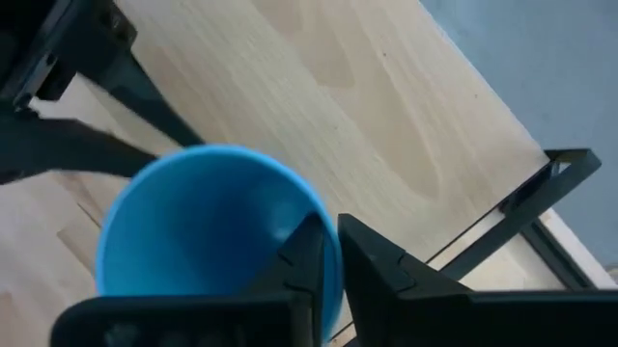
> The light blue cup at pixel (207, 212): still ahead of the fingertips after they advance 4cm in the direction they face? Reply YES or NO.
NO
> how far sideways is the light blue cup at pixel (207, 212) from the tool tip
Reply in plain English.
Relative to the jaws, the side-to-side position of the light blue cup at pixel (207, 212) is 5.3cm left.
